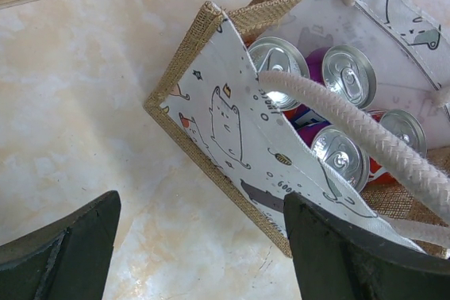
What's the approach distance from the fingertips to the purple can at [341, 68] (cm)? Just the number.
12.5
Is the red can at [399, 122] at a distance of less than 9 cm from the tips of the gripper fingers?
No
how far ahead of the gripper tips is the bag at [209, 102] along its axis
I need it in cm. Just the number.
8.5
Which way is the white handle at [422, 179], left or right of the gripper jaws?
right
By how much, and which way, is the purple can at [341, 68] off to the side of the gripper (cm)? Just the number. Count right as positive.
10.6
The gripper needs to line up with the bag; what side-to-side move does that take (cm)? Just the number. Count right as positive.
0.4
